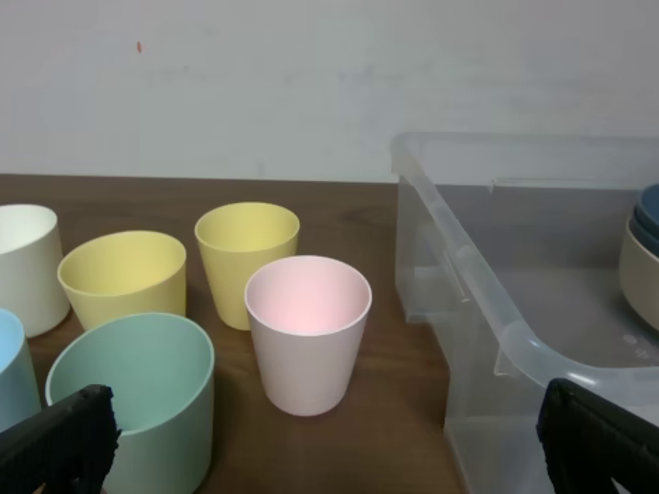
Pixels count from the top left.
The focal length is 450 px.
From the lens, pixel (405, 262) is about 37.2 cm away.
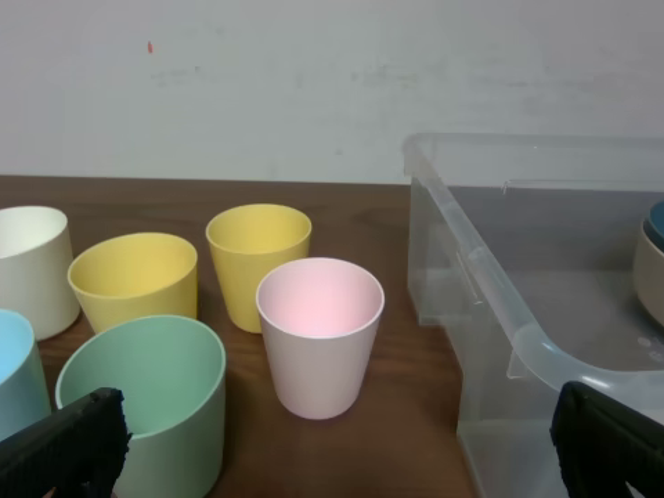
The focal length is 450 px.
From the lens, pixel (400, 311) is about 38.4 cm away.
